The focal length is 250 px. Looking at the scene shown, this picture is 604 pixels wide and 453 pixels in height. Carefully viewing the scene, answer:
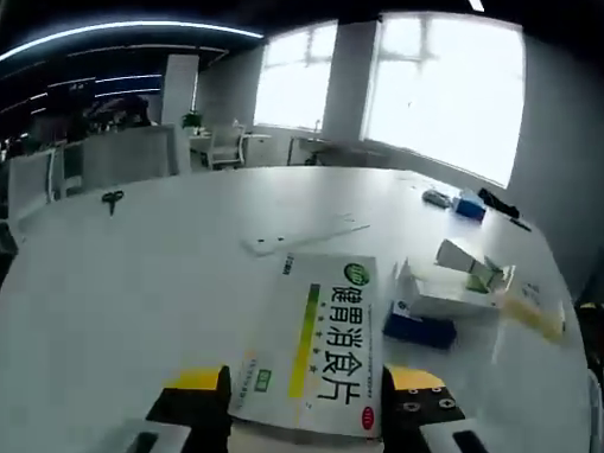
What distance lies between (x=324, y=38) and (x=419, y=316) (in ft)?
13.29

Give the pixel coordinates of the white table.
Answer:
(112, 295)

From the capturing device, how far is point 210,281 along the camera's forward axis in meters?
0.30

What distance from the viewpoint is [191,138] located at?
306.9cm

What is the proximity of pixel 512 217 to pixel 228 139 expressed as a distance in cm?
330.0

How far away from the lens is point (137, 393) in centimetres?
14.1

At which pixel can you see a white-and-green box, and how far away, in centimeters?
[451, 289], 24.2 centimeters

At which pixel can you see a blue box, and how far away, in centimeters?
(419,330), 23.5 centimeters

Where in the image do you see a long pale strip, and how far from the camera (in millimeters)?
[306,236], 458 millimeters

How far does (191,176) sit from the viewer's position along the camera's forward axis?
806 mm

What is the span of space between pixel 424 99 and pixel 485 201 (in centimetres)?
142.7

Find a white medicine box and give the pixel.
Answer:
(316, 339)

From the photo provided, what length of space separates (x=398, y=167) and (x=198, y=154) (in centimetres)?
255.7

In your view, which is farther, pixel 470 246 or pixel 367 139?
pixel 367 139

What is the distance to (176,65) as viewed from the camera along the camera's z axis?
416.3cm

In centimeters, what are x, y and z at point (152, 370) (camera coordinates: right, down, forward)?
(-13.6, 12.3, 16.7)

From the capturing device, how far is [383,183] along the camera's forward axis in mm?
1102

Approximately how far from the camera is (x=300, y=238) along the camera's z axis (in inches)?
17.57

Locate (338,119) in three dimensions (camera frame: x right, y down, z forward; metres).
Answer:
(0.468, -1.423, 3.082)

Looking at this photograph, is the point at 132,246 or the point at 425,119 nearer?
the point at 132,246

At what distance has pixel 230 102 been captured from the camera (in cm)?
480.6

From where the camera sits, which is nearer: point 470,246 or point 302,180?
point 470,246
